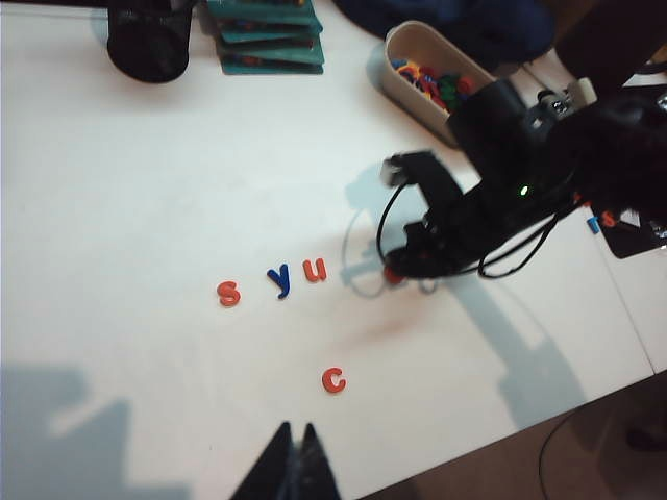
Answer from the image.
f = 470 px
Nearer to camera: the spot at [379, 251], or the spot at [40, 409]?
spot at [40, 409]
What's the camera's distance to the spot at [398, 356]? Answer in metres. Number only.
0.505
Tell me the distance from the viewpoint to the spot at [356, 464]. Answer in metres. Number only.
0.449
